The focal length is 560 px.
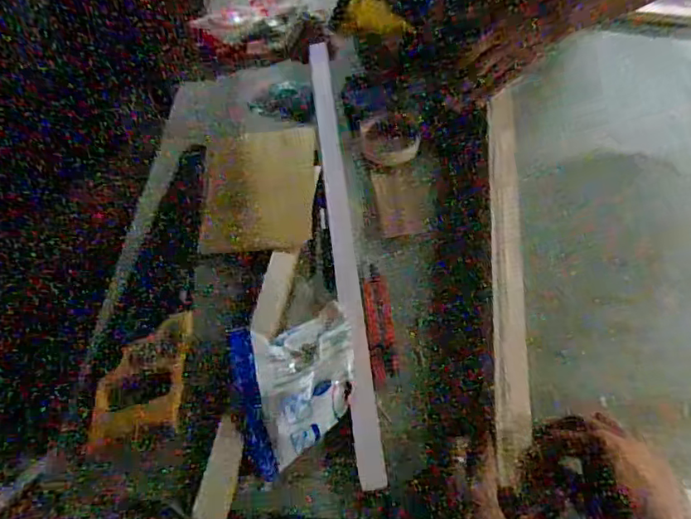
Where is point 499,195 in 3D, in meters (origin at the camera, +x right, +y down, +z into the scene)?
(0.190, -0.080, 0.689)

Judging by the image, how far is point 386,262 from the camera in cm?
66.5

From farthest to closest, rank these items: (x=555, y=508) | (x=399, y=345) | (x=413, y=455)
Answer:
(x=399, y=345), (x=413, y=455), (x=555, y=508)

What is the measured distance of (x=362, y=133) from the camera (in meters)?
0.77

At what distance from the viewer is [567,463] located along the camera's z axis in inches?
19.88

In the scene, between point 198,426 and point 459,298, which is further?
point 459,298

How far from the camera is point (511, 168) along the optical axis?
2.370 ft

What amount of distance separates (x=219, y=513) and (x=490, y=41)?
2.170ft

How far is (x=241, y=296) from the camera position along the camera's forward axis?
646 mm

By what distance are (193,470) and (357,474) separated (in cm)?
15.8

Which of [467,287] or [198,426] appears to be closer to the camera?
[198,426]

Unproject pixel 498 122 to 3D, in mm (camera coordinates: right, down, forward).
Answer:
(204, -183, 742)

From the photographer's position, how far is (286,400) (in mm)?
557

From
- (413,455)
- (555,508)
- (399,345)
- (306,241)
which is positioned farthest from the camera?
(306,241)

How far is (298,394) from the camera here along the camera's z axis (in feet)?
1.84

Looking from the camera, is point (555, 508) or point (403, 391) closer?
point (555, 508)

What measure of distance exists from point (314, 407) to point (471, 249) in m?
0.25

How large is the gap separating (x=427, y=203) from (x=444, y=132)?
110 mm

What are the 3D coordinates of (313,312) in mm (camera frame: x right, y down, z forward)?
(-36, 60, 620)

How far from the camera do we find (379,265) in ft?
2.18

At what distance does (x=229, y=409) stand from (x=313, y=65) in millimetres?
523

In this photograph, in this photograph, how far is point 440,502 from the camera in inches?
20.00

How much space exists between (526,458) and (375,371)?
0.555 ft
